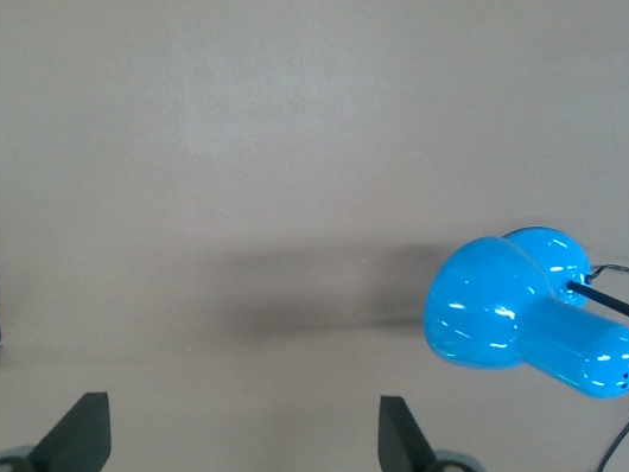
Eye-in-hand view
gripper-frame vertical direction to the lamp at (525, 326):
down
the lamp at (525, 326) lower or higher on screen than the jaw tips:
higher
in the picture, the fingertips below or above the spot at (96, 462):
above
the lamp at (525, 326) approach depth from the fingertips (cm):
16.6
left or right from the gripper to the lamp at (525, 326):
right
